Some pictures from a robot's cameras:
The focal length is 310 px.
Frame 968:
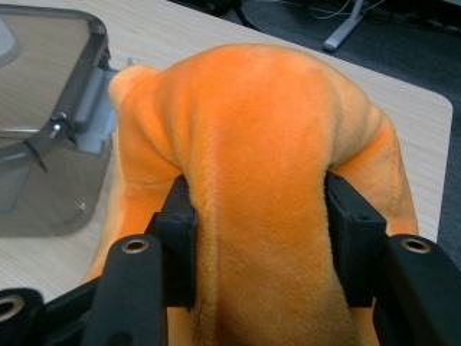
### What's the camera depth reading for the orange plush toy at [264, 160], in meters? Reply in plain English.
Its depth is about 0.079 meters.

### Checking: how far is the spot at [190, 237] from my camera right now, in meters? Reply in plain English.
Estimated at 0.070 meters.

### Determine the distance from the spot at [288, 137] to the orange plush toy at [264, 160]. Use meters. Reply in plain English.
It comes to 0.009 meters.

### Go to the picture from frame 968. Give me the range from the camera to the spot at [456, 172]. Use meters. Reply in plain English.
It's about 1.193 meters away.

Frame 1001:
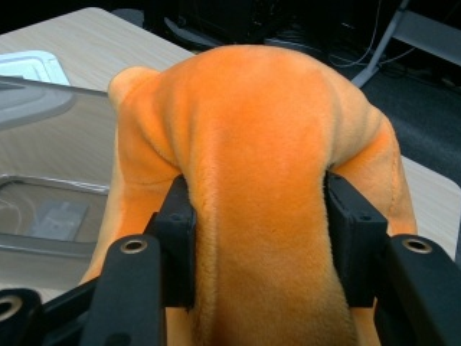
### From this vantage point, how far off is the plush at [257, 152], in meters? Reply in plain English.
It's roughly 0.081 meters from the lens.

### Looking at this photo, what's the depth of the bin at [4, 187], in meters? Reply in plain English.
Depth: 0.364 meters.

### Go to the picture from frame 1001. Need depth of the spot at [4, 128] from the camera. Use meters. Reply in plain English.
Roughly 0.336 meters from the viewpoint.

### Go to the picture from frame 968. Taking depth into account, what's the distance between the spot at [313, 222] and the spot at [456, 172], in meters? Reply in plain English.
Close to 1.399 meters.

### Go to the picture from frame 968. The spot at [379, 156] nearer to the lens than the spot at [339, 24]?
Yes.

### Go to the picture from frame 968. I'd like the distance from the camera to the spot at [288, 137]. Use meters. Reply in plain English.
It's about 0.080 meters away.

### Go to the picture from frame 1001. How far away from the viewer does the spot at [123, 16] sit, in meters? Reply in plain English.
Around 1.680 meters.

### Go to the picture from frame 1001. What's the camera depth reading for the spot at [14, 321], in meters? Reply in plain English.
Around 0.051 meters.

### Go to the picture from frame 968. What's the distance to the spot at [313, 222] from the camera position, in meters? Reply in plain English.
0.077 meters or so.

